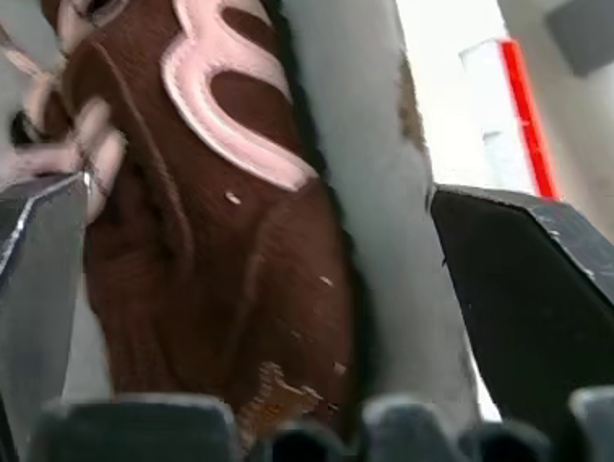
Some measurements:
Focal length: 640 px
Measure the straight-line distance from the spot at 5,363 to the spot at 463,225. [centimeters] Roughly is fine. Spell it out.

Seven centimetres.

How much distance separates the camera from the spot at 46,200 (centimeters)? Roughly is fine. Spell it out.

Eight centimetres.

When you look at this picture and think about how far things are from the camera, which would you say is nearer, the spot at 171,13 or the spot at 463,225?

The spot at 463,225.

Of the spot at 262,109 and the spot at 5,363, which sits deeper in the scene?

The spot at 262,109.

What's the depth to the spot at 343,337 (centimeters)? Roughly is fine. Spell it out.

Fourteen centimetres.

